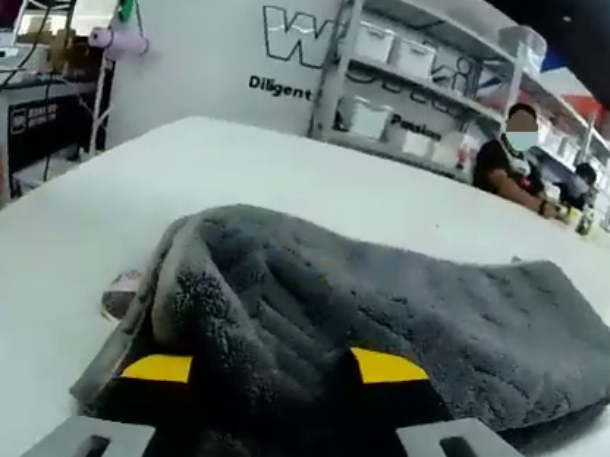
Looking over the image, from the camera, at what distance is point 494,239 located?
47.4 centimetres

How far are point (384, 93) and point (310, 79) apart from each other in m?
0.687

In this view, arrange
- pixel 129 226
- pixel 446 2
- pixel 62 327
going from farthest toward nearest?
pixel 446 2, pixel 129 226, pixel 62 327

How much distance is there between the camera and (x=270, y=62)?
227.7cm

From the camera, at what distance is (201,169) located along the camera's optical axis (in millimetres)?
390

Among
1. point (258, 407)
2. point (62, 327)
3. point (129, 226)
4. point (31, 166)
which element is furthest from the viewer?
point (31, 166)

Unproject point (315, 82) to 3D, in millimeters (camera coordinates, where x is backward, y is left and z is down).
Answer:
(-2405, -113, -1215)

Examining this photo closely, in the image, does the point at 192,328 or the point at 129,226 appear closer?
the point at 192,328

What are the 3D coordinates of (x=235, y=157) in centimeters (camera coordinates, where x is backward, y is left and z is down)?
(-49.4, 11.4, -11.7)

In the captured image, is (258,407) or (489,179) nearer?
(258,407)

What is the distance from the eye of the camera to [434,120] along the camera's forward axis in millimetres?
2703

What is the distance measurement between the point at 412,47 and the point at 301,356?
227.9 centimetres

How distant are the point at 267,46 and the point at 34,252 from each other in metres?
2.560

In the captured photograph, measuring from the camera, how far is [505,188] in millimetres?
1342

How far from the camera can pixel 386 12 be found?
2.049m

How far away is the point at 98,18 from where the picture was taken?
6.853 ft

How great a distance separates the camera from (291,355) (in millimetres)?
96

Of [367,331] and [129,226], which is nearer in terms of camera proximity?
[367,331]

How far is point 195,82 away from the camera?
220.5cm

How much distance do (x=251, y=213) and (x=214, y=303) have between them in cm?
7.1

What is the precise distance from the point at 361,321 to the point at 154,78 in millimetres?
2619

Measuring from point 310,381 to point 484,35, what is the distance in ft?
11.777

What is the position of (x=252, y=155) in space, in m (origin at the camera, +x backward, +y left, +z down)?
(-0.534, 0.091, -0.128)
